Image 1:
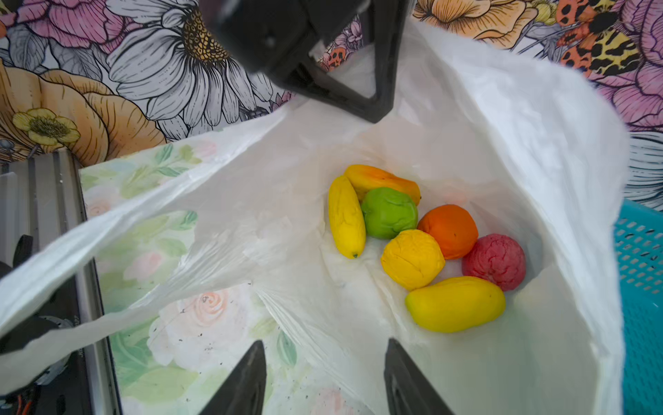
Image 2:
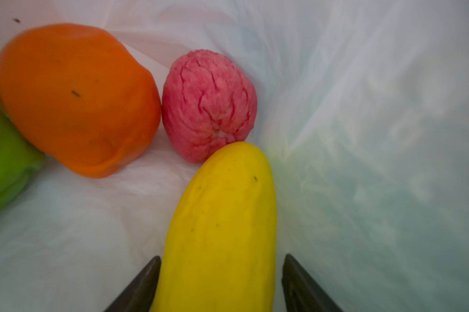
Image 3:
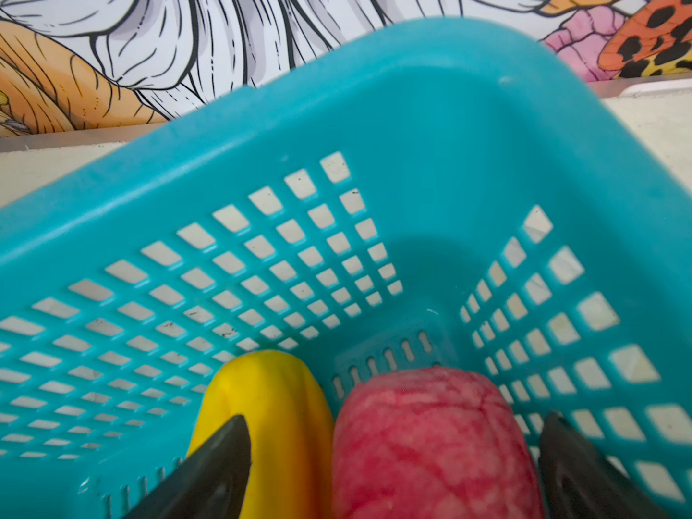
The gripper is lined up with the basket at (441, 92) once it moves 1.3 centimetres to the right and 8.4 centimetres up.
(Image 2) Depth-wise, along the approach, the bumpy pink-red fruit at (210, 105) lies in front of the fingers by 3.8 centimetres.
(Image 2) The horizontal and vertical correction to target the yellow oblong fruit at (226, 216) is 0.3 centimetres to the right and 3.9 centimetres up.
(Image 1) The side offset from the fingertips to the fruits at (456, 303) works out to 15.1 centimetres to the right.
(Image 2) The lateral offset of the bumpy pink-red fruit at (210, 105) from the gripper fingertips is 0.5 centimetres to the left.
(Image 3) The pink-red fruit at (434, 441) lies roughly 1.5 centimetres from the fingertips.
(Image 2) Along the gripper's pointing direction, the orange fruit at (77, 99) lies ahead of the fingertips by 1.8 centimetres.
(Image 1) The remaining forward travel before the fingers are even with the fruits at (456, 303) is 13.1 centimetres.
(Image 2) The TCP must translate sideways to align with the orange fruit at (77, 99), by 6.1 centimetres to the left.
